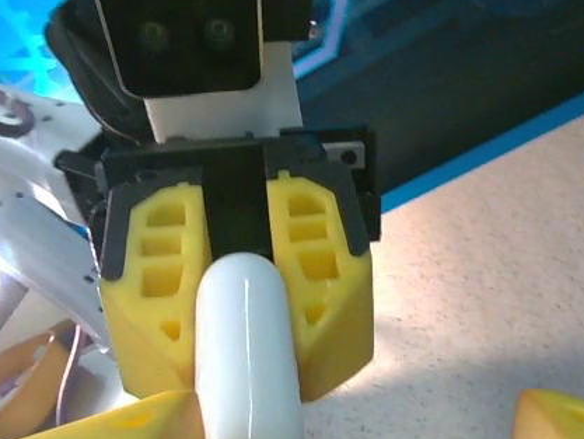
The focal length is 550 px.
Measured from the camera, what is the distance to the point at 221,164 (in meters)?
0.184

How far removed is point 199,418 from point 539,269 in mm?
460

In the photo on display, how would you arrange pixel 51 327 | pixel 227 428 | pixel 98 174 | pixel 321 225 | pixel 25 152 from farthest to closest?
pixel 51 327, pixel 25 152, pixel 98 174, pixel 321 225, pixel 227 428

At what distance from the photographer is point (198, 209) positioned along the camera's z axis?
15.6 cm

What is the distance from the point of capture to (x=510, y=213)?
1.875ft

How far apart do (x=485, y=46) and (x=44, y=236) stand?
1.768 ft

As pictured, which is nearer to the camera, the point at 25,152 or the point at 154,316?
the point at 154,316

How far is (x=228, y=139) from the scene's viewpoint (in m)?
0.191

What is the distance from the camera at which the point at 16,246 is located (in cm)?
43.7

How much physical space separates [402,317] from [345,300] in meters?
0.432

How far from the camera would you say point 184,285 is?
13.9 centimetres

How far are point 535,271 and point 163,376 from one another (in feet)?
1.453

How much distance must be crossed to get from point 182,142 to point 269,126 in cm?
3.1

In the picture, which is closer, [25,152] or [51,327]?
[25,152]

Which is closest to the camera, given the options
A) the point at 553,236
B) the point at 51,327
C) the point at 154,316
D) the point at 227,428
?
the point at 227,428

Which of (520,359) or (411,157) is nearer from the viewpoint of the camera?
(520,359)

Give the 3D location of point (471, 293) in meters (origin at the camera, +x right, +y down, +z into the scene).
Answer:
(0.173, 0.072, 0.515)

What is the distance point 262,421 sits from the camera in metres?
0.104

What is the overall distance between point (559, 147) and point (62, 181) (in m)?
0.530

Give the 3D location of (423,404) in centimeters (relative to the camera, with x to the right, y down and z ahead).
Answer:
(11.0, 15.4, 44.9)

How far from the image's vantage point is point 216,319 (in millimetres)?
121

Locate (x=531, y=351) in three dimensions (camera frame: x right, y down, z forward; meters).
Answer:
(0.193, 0.107, 0.426)

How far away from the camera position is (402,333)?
0.531 meters
